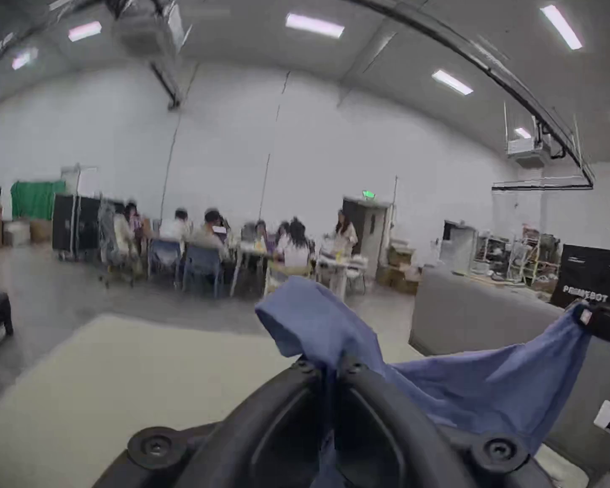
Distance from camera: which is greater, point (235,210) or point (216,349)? point (235,210)
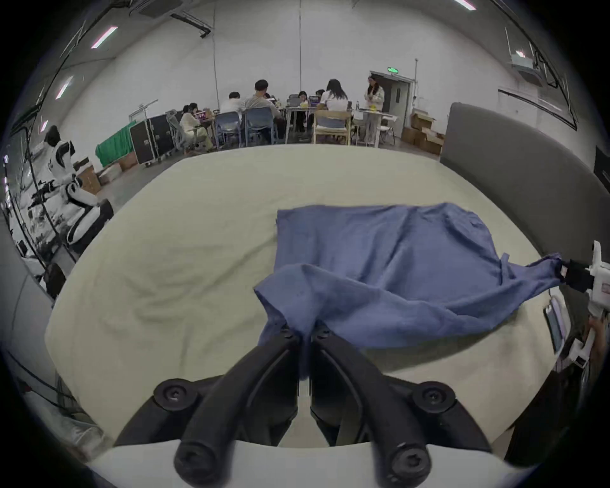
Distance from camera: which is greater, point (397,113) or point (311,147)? point (397,113)
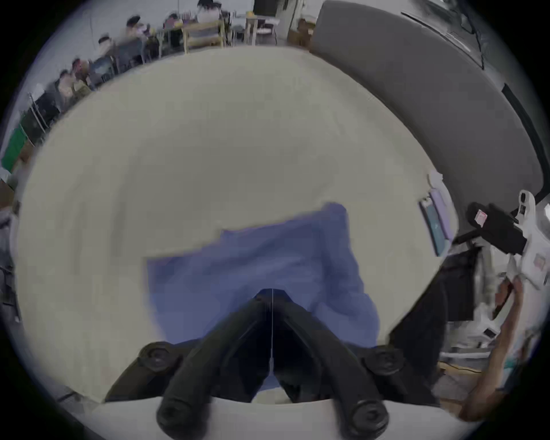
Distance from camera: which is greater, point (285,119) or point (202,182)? point (285,119)
